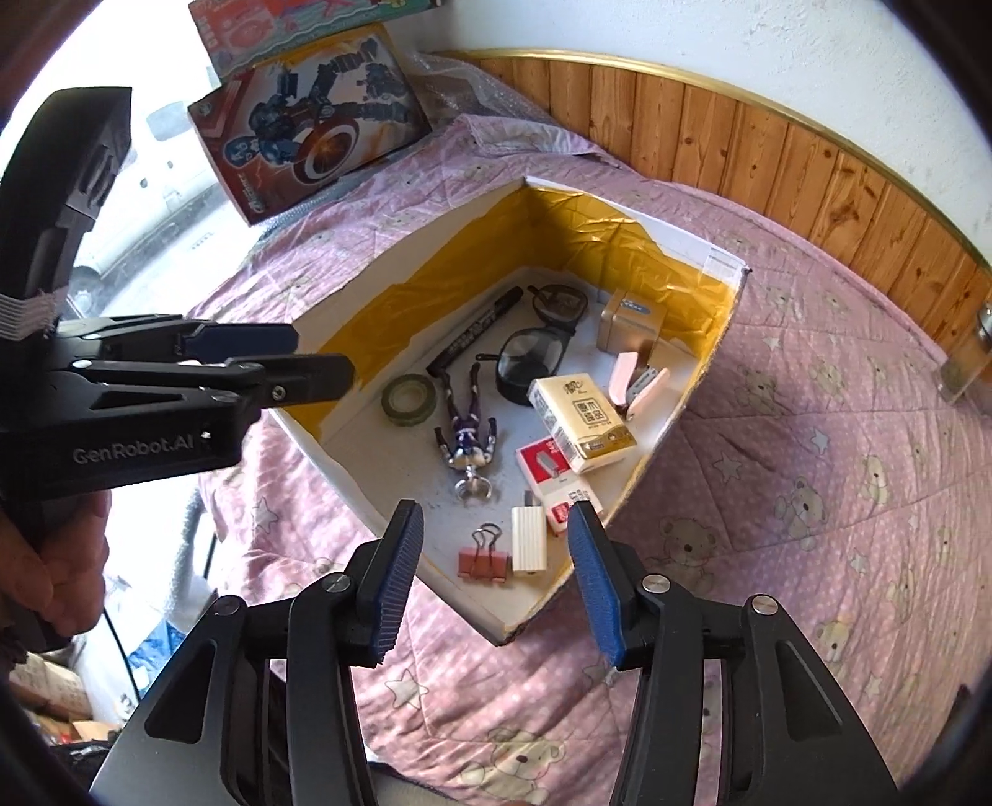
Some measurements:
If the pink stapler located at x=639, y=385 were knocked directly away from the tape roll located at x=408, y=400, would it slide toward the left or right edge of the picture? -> right
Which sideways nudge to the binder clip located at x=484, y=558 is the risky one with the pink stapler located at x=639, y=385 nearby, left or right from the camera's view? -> right
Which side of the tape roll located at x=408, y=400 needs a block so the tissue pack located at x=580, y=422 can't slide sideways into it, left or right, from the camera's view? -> right
